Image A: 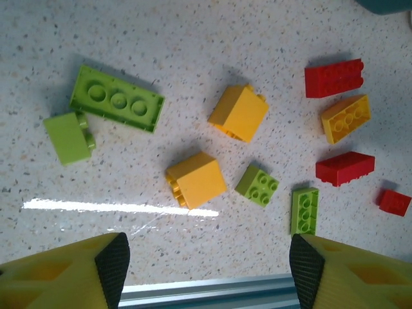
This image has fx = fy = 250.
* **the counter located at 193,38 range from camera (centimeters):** 21.2
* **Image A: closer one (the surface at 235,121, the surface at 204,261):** surface at 235,121
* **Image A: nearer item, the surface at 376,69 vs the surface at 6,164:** surface at 6,164
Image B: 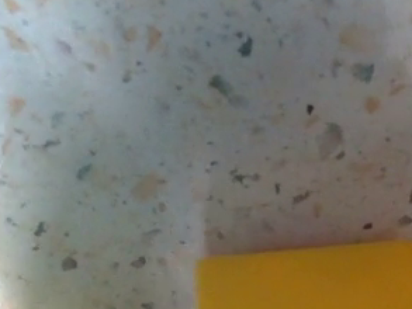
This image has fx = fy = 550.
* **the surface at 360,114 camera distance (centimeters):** 7.2
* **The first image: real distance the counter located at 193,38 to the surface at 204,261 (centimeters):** 22.0
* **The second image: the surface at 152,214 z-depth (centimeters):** 7.8
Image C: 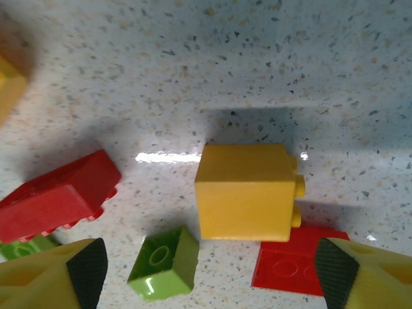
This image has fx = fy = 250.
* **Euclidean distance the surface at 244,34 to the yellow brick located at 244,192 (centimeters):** 6.2
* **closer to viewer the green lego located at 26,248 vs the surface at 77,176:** surface at 77,176
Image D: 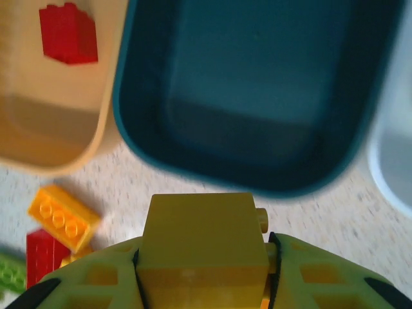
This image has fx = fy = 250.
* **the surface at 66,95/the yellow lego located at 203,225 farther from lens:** surface at 66,95
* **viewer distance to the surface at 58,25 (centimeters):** 20.6
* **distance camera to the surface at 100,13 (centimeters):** 23.2
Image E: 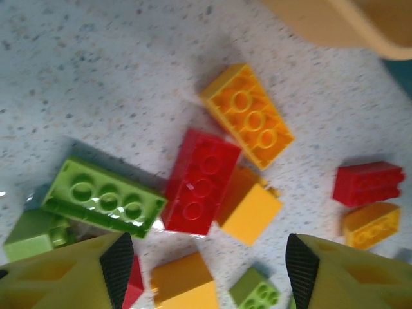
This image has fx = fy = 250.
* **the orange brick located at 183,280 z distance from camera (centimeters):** 17.4
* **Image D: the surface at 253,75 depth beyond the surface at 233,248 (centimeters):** 14.3
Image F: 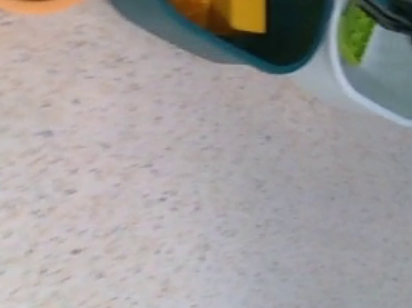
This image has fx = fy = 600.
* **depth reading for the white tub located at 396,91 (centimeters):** 53.1
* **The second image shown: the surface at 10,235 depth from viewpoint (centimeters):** 7.8
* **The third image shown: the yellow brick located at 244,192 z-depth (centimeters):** 9.7
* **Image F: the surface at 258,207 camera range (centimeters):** 47.0
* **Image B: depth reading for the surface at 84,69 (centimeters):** 6.9
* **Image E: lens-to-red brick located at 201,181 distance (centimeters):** 15.6
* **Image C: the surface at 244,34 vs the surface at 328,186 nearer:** surface at 244,34
